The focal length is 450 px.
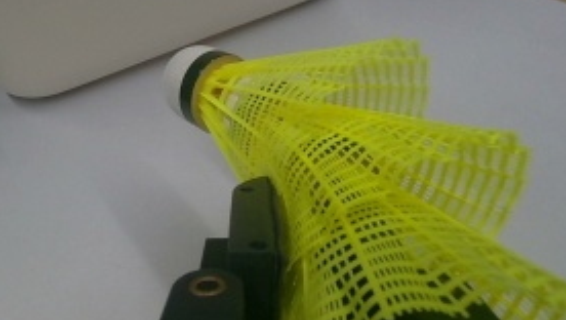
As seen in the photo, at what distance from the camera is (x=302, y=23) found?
1.003 feet

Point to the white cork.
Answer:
(177, 74)

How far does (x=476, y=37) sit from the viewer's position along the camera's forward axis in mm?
292

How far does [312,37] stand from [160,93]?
4.14 inches

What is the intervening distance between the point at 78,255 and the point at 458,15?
27.9 cm

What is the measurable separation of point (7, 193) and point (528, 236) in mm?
227

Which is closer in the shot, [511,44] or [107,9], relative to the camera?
[107,9]

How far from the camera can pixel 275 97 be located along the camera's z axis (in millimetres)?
116

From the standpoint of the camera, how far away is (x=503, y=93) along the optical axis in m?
0.25

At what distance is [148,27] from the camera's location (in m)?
0.25

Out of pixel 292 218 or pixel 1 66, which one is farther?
pixel 1 66

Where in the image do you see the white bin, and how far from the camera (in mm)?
[124,3], 233 mm

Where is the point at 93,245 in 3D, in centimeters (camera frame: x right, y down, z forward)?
(-7.9, 3.5, 17.8)

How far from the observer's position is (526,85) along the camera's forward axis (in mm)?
256

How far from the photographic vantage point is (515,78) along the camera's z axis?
0.26m

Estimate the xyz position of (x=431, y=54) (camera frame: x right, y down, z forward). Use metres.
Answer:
(0.089, -0.063, 0.278)

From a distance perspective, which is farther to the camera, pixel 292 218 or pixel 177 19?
pixel 177 19

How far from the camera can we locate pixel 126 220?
18.7cm

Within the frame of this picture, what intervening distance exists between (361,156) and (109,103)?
18.9cm
